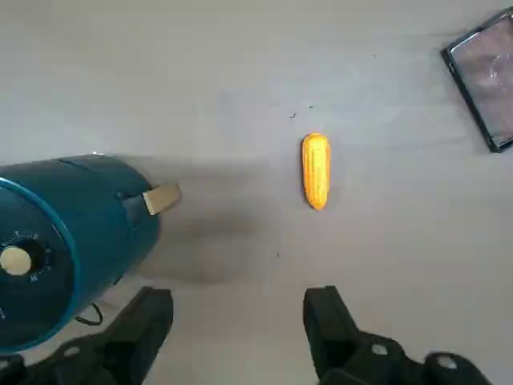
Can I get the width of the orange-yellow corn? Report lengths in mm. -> 48
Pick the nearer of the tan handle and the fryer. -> fryer
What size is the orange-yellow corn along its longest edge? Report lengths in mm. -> 134
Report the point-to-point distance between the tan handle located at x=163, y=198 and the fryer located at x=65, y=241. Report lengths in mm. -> 175
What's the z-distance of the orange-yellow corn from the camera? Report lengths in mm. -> 533
